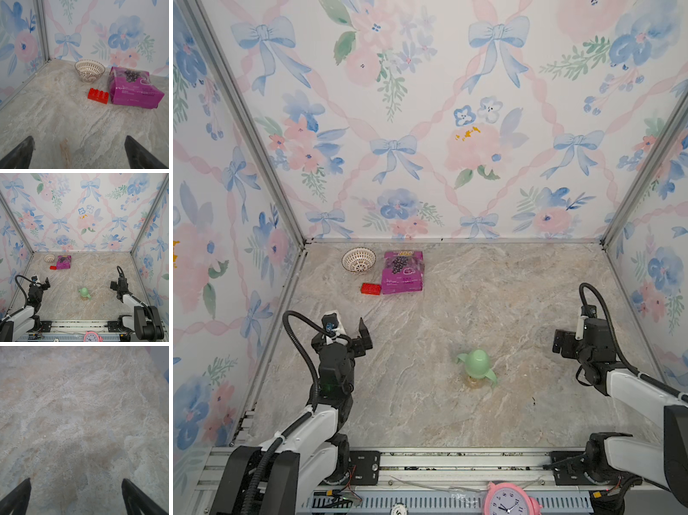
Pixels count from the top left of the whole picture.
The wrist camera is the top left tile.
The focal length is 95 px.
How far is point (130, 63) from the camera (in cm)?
50.2
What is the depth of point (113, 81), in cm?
30.1
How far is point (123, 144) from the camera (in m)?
0.213
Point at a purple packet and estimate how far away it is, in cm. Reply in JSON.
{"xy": [135, 89], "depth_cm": 26.5}
